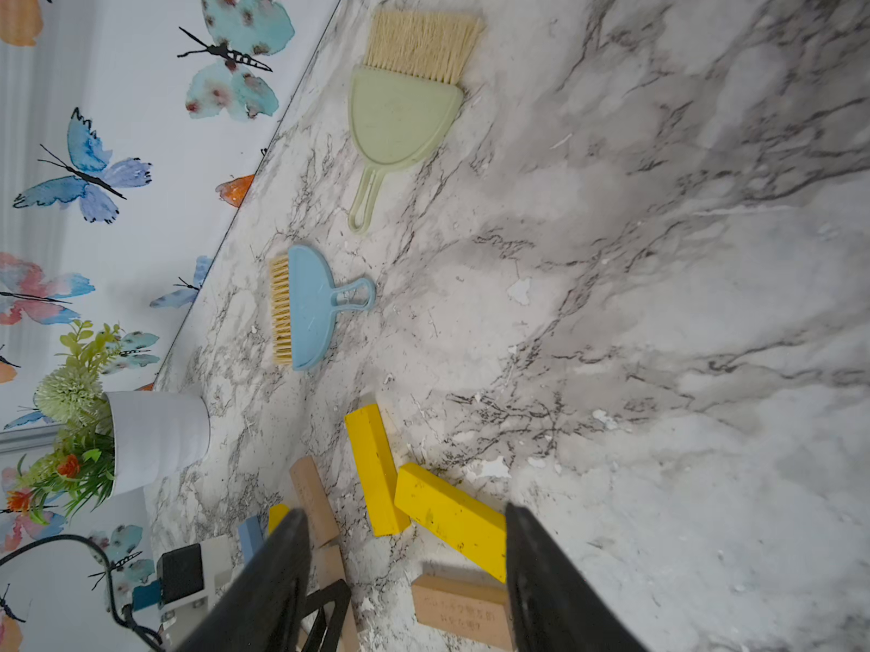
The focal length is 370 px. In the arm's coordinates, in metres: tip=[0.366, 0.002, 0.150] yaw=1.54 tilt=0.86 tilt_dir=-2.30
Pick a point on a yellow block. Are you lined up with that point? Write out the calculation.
Yellow block: pixel (457, 517)
Where the gripper would land if it went straight down: (573, 431)
Gap right in the picture ≈ -0.069 m
Gap up in the picture ≈ -0.061 m
Picture right, in the arm's axes = (cos(yaw), sin(yaw)) = (cos(1.54), sin(1.54)) = (0.031, 1.000)
Picture up, in the arm's axes = (-sin(yaw), cos(yaw)) = (-1.000, 0.031)
Move = gap right × picture right + gap up × picture up = -0.069 × (0.031, 1.000) + (-0.061) × (-1.000, 0.031) = (0.059, -0.071) m
Target = tip + move = (0.366, 0.002) + (0.059, -0.071) = (0.425, -0.069) m
Distance to move = √(0.059² + (-0.071)²) = 0.092 m
Lined up (within 0.02 m)? 0.092 ≥ 0.02, so no
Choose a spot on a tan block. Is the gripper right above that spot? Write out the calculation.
Tan block: pixel (309, 487)
Where the gripper would land if it went straight down: (573, 431)
Gap right in the picture ≈ -0.234 m
Gap up in the picture ≈ -0.084 m
Picture right, in the arm's axes = (cos(yaw), sin(yaw)) = (cos(1.54), sin(1.54)) = (0.031, 1.000)
Picture up, in the arm's axes = (-sin(yaw), cos(yaw)) = (-1.000, 0.031)
Move = gap right × picture right + gap up × picture up = -0.234 × (0.031, 1.000) + (-0.084) × (-1.000, 0.031) = (0.077, -0.237) m
Target = tip + move = (0.366, 0.002) + (0.077, -0.237) = (0.443, -0.235) m
Distance to move = √(0.077² + (-0.237)²) = 0.249 m
Lined up (within 0.02 m)? 0.249 ≥ 0.02, so no
